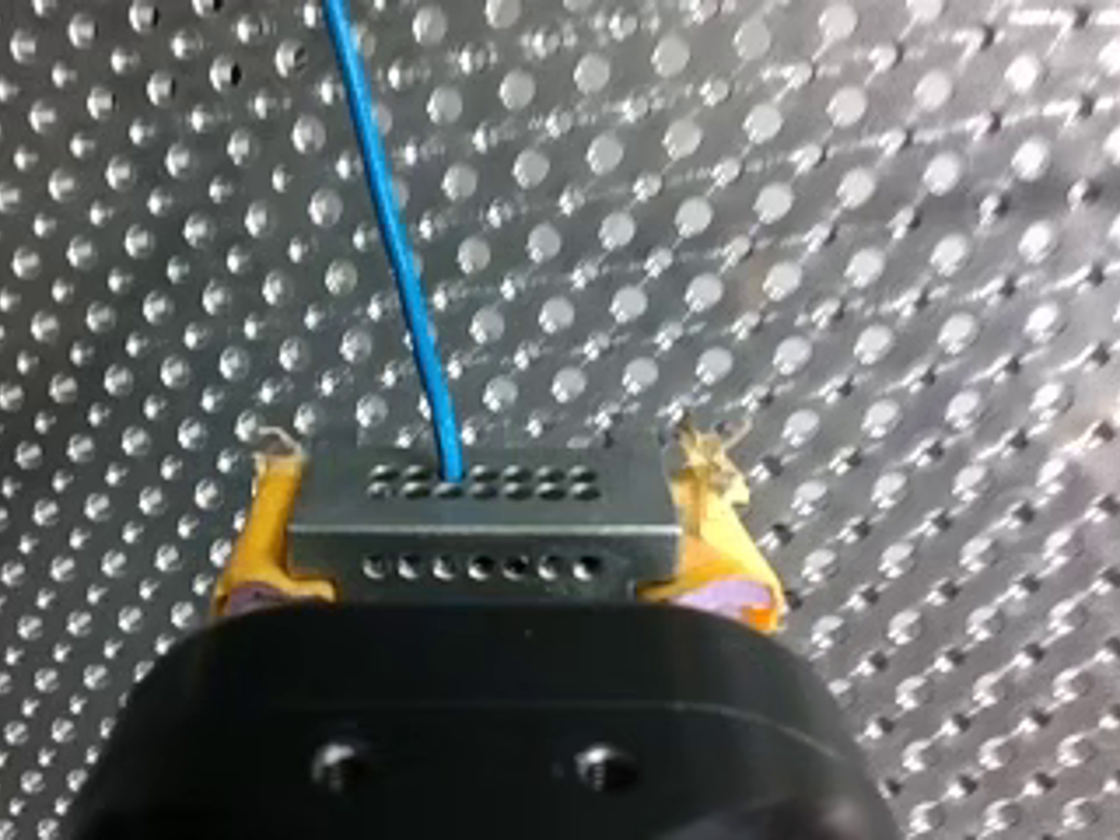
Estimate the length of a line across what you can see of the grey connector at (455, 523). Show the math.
Real size ≈ 4.3 cm
Edge pixels: (285, 533), (673, 511)
Size in the image = √((673 − 285)² + (533 − 511)²) = 389 px
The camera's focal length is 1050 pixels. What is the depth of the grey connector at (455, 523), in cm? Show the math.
Distance from the camera = focal length × real size ÷ size in the image = 1050 × 4.3 ÷ 389 = 11.6 cm
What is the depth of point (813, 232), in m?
0.27
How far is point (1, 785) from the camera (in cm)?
38.7
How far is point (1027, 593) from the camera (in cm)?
27.9
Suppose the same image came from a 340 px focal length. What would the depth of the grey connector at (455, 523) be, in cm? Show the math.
Distance from the camera = focal length × real size ÷ size in the image = 340 × 4.3 ÷ 389 = 3.8 cm
